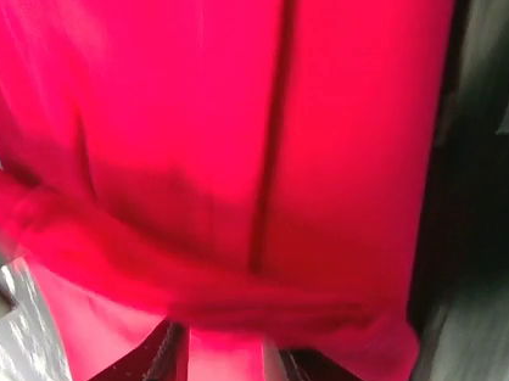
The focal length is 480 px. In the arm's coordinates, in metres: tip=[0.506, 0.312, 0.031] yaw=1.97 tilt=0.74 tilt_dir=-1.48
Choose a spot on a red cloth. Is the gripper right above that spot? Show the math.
Red cloth: at (210, 135)
Spot straight below the gripper: (257, 291)
Offset right in the image: about -0.006 m
Offset up in the image: about 0.059 m
Image right, in the arm's axes = (cos(yaw), sin(yaw)) = (cos(1.97), sin(1.97)) = (-0.389, 0.921)
Image up, in the arm's axes = (-sin(yaw), cos(yaw)) = (-0.921, -0.389)
Move = offset right * image right + offset up * image up = -0.006 * (-0.389, 0.921) + 0.059 * (-0.921, -0.389) = (-0.052, -0.028) m
Goal = tip + move = (0.506, 0.312) + (-0.052, -0.028) = (0.454, 0.284) m
Distance to move = sqrt((-0.052)^2 + (-0.028)^2) = 0.059 m
Lined up (within 0.02 m)? 0.059 >= 0.02, so no
